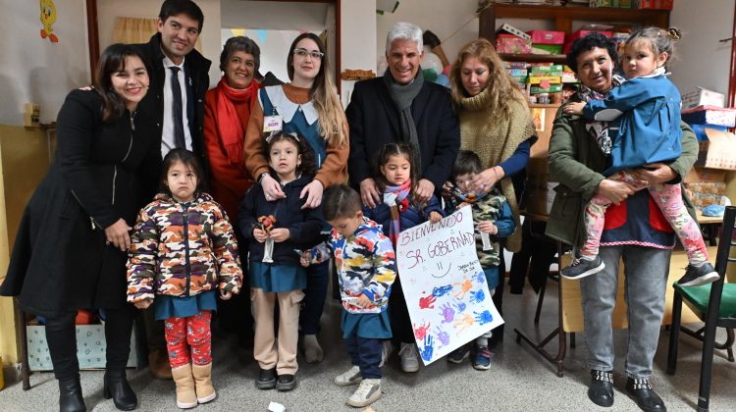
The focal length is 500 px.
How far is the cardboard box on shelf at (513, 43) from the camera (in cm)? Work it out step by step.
Edges: (495, 45), (531, 46)
Real size ≈ 30.9 cm
Apparent size = √((531 − 495)² + (46 − 45)²) = 36 px
Depth = focal length × real size ÷ apparent size = 500 × 30.9 ÷ 36 = 429.2 cm
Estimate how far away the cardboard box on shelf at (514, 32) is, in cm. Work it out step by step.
Edges: (496, 29), (531, 39)
Real size ≈ 30.9 cm
Apparent size = √((531 − 496)² + (39 − 29)²) = 36 px
Depth = focal length × real size ÷ apparent size = 500 × 30.9 ÷ 36 = 429.2 cm
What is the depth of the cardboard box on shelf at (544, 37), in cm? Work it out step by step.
Edges: (529, 34), (565, 36)
Real size ≈ 31.4 cm
Apparent size = √((565 − 529)² + (36 − 34)²) = 36 px
Depth = focal length × real size ÷ apparent size = 500 × 31.4 ÷ 36 = 436.1 cm
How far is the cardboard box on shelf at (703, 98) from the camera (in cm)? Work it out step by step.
Edges: (682, 98), (725, 96)
Real size ≈ 32.5 cm
Apparent size = √((725 − 682)² + (98 − 96)²) = 43 px
Depth = focal length × real size ÷ apparent size = 500 × 32.5 ÷ 43 = 377.9 cm
